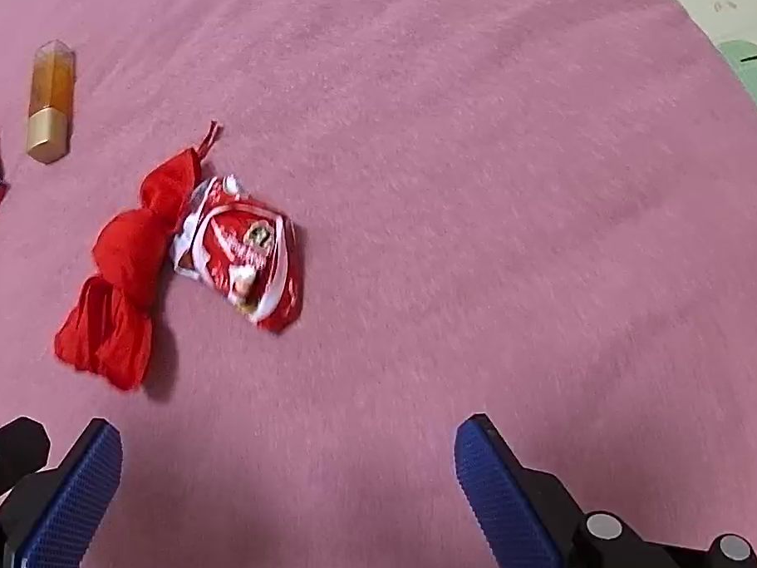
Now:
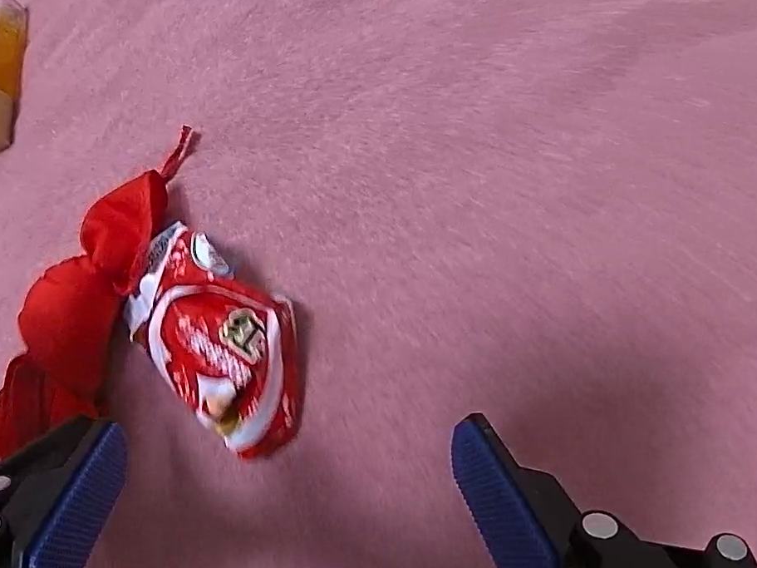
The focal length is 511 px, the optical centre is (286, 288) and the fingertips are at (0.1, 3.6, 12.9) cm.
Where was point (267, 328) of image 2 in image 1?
[276, 233]
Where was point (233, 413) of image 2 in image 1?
[254, 294]
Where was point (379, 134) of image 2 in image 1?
[345, 114]
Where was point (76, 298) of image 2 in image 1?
[138, 232]
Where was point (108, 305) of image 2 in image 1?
[160, 241]
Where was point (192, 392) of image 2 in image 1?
[225, 281]
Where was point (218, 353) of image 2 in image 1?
[243, 249]
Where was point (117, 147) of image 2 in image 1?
[161, 140]
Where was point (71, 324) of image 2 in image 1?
[134, 252]
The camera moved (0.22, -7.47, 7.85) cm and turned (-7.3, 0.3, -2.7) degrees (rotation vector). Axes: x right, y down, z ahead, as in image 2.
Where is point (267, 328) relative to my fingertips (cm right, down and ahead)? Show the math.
Same point in image 1: (276, 233)
Lens distortion: small
Without the rotation = (276, 233) rotated by (7.3, -0.3, 2.7) degrees = (277, 165)
Parallax in y = 165 − 328 = -163 px
Pixels from centre = 165 − 288 = -123 px
Depth = (focal length × move down − pixels from centre × move ahead) / parallax = (511 × (-7.47) − (-123) × 7.85) / (-163) = (-3817.17 − (-965.55)) / (-163) = -2851.62 / (-163) = 17.5 cm
Right of the camera = (x − centre x) × depth / focal length = (267 − 286) × 17.5 / 511 = -0.7 cm
Down from the camera = (y − centre y) × depth / focal length = (328 − 288) × 17.5 / 511 = 1.4 cm
From the fingertips = (right, down, depth) − fingertips = (-0.7, 1.4, 17.5) − (0.1, 3.6, 12.9) = (-0.8, -2.2, 4.6) cm
Between the fingers? no
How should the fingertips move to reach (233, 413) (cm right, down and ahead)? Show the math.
Same point in image 1: (254, 294)
Lens distortion: small
Without the rotation = (254, 294) rotated by (7.3, -0.3, 2.7) degrees = (252, 227)
Parallax in y = 227 − 413 = -186 px
Pixels from centre = 227 − 288 = -61 px
Depth = (focal length × move down − pixels from centre × move ahead) / parallax = (511 × (-7.47) − (-61) × 7.85) / (-186) = (-3817.17 − (-478.85)) / (-186) = -3338.32 / (-186) = 17.9 cm
Right of the camera = (x − centre x) × depth / focal length = (233 − 286) × 17.9 / 511 = -1.9 cm
Down from the camera = (y − centre y) × depth / focal length = (413 − 288) × 17.9 / 511 = 4.4 cm
From the fingertips = (right, down, depth) − fingertips = (-1.9, 4.4, 17.9) − (0.1, 3.6, 12.9) = (-2.0, 0.8, 5.0) cm
Between the fingers? no
